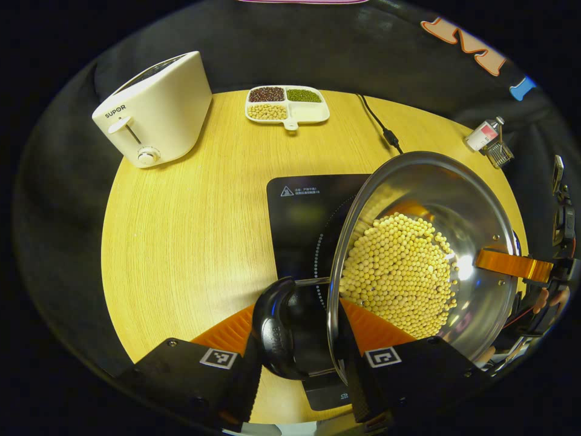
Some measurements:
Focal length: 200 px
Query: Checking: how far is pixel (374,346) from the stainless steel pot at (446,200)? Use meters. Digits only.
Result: 0.212
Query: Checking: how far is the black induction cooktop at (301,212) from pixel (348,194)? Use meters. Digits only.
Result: 0.058
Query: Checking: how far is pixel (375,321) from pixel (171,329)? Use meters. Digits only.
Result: 0.238
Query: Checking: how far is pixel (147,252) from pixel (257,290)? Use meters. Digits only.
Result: 0.162
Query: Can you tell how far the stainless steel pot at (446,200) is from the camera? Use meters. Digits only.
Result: 0.180
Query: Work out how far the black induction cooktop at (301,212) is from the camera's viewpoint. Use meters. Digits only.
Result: 0.198
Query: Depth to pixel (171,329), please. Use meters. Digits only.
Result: 0.174
